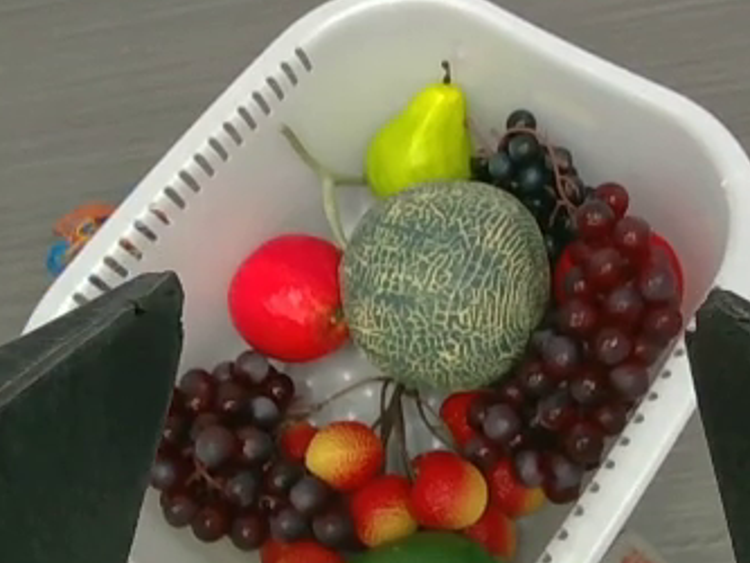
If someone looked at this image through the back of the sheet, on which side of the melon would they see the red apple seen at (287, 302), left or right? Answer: right
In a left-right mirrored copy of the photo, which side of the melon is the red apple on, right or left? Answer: right
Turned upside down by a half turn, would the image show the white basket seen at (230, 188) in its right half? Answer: yes
